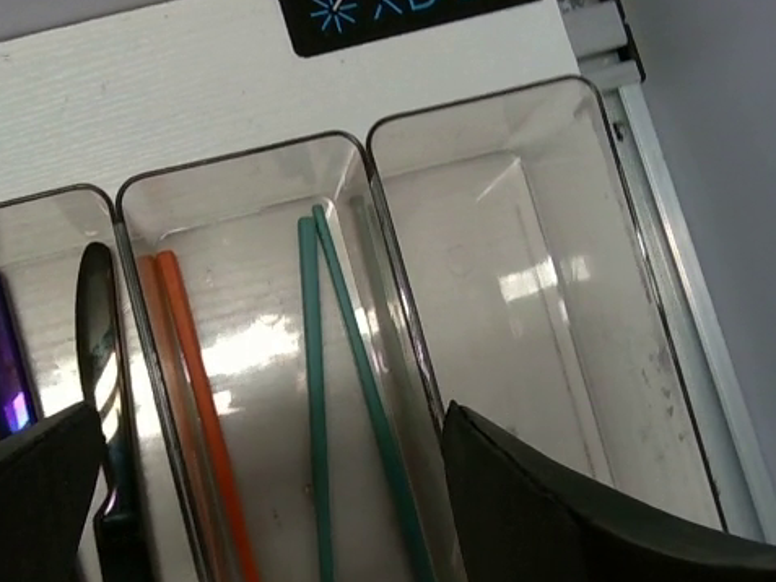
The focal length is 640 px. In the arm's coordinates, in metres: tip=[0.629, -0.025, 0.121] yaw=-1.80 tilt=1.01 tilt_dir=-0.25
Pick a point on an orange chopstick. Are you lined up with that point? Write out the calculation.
Orange chopstick: at (170, 267)
Where the gripper would land, going straight down: (273, 423)
Gap right in the picture: about -0.041 m
Gap up in the picture: about 0.059 m
Picture right, in the arm's axes = (cos(yaw), sin(yaw)) = (cos(-1.80), sin(-1.80)) = (-0.227, -0.974)
Picture up, in the arm's axes = (-sin(yaw), cos(yaw)) = (0.974, -0.227)
Move = gap right * picture right + gap up * picture up = -0.041 * (-0.227, -0.974) + 0.059 * (0.974, -0.227) = (0.067, 0.027) m
Target = tip + move = (0.629, -0.025) + (0.067, 0.027) = (0.696, 0.002) m
Distance to move = sqrt(0.067^2 + 0.027^2) = 0.072 m
Lined up (within 0.02 m)? 0.072 >= 0.02, so no
